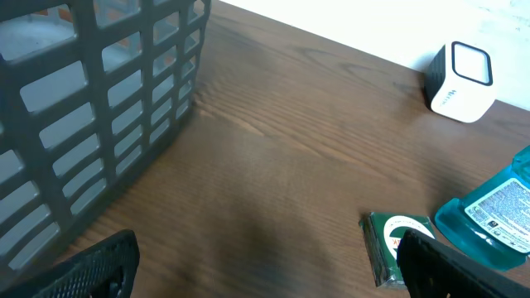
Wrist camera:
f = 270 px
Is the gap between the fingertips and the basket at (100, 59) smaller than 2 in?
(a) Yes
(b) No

b

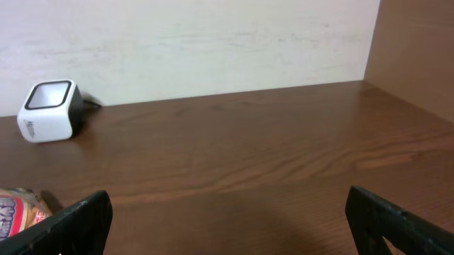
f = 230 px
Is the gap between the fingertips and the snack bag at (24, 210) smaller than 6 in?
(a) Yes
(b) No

b

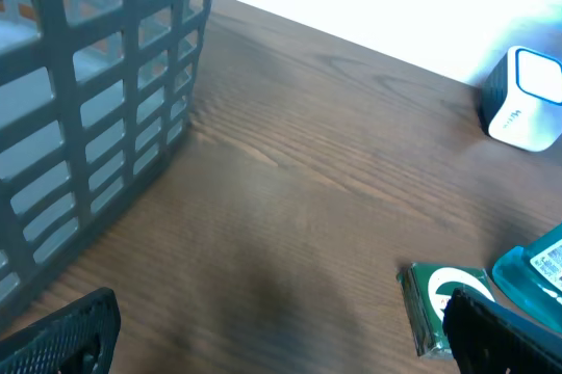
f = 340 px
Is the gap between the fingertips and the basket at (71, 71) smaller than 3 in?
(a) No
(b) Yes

a

